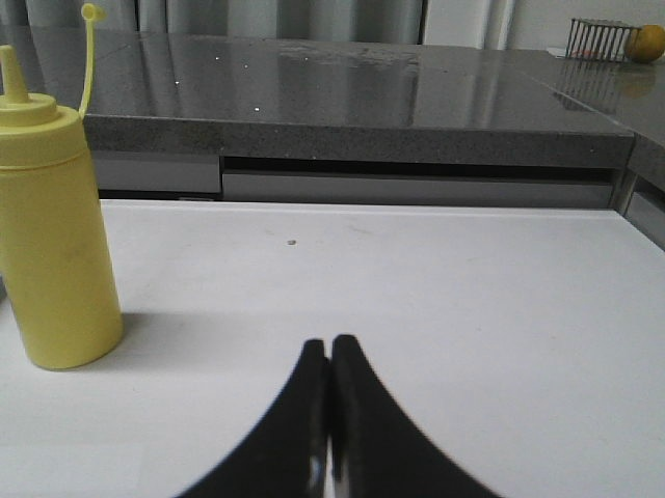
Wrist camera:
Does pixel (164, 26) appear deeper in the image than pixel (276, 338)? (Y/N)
Y.
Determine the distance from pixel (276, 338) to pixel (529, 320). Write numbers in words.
Twenty centimetres.
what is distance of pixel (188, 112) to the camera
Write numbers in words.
Fifty-five centimetres.
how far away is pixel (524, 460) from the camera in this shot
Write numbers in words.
Thirty centimetres.
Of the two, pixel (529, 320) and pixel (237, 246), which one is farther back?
Pixel (237, 246).
